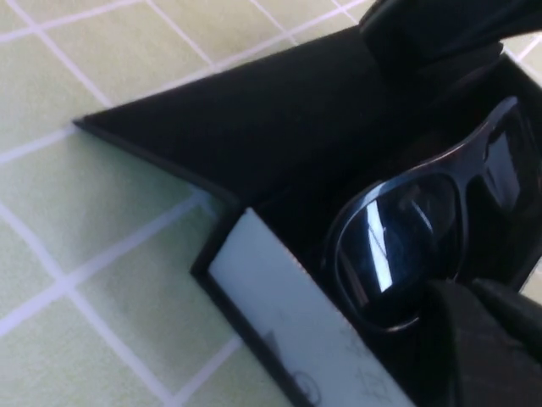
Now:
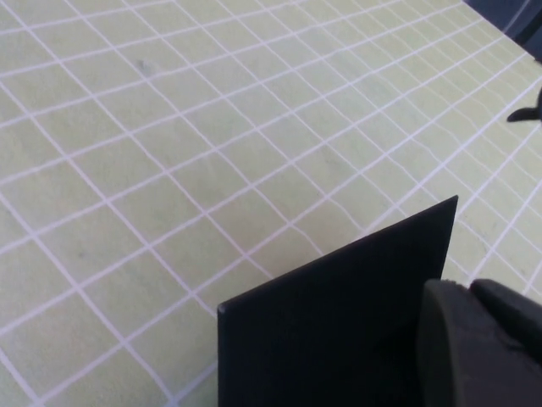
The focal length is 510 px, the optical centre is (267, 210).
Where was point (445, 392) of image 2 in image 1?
on the gripper
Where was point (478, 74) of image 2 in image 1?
out of view
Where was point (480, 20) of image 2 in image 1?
out of view
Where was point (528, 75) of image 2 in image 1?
out of view
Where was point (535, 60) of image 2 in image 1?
out of view
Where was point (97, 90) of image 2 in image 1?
out of view
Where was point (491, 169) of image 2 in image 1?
out of view
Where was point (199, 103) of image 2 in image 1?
out of view
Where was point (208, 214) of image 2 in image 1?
out of view
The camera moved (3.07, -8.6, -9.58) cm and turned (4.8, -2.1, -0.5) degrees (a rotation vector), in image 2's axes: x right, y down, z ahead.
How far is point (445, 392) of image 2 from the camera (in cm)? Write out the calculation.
Match in image 1: it moves with the camera, so can't triangulate
Depth by eye ≈ 6.5 cm
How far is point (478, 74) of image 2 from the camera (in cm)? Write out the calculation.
Match in image 1: out of view, so can't triangulate
Depth by eye ≈ 60.8 cm
